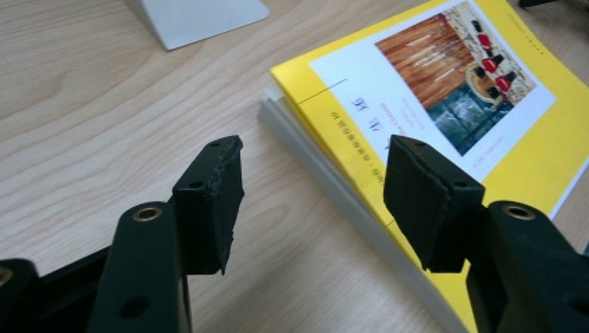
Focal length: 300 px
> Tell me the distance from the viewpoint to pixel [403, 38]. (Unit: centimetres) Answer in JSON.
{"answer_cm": 20.7}
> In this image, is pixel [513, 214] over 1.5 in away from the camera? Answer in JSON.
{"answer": true}
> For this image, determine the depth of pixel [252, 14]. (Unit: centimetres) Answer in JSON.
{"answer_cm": 21.7}
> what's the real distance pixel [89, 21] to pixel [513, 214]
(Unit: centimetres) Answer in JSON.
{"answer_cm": 23.4}
